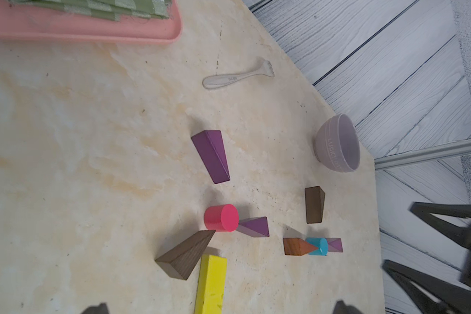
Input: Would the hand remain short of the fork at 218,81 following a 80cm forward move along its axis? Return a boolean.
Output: False
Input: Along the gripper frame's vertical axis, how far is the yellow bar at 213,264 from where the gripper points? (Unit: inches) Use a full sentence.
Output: The gripper's vertical error to the yellow bar at 213,264, expressed in its own frame, is 5.0in down.
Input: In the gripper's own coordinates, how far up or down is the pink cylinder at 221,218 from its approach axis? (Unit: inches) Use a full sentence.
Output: The gripper's vertical error to the pink cylinder at 221,218, expressed in its own frame, is 3.2in down.
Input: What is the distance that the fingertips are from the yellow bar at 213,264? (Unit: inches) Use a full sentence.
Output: The yellow bar at 213,264 lies roughly 7.5in from the fingertips.
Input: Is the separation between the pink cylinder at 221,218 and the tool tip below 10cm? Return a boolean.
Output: False
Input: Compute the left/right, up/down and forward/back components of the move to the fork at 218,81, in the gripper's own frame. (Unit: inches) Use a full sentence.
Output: In gripper coordinates, the offset from the fingertips to the fork at 218,81 is 0.3in right, 1.4in up and 12.2in forward.
